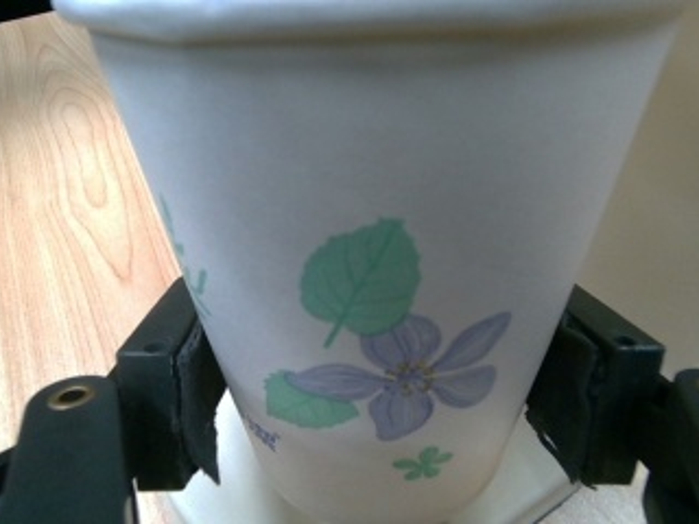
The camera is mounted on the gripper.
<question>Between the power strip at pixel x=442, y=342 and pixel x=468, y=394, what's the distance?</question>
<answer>The camera can't see the power strip from here.</answer>
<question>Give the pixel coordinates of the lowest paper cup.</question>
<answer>x=378, y=219</answer>
